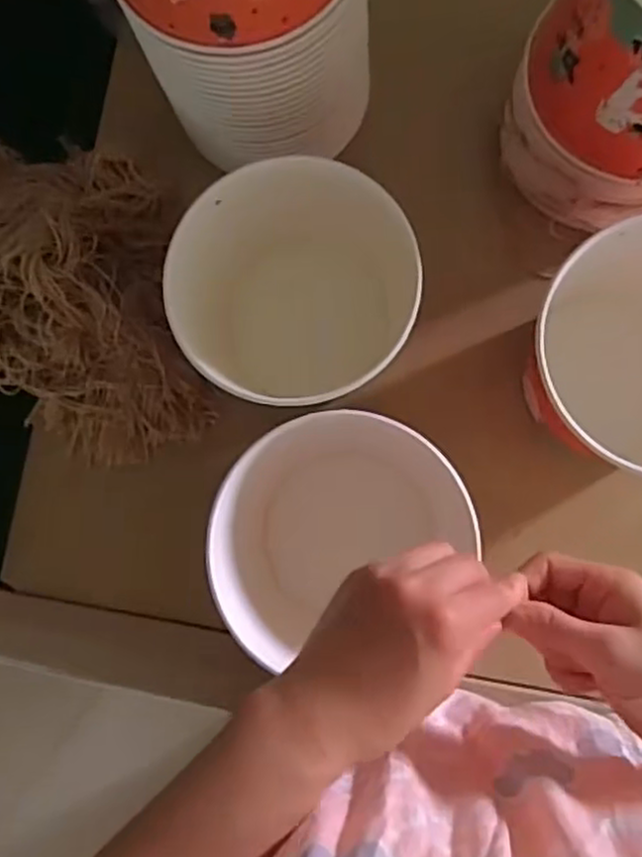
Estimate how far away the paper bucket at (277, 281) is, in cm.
55.0
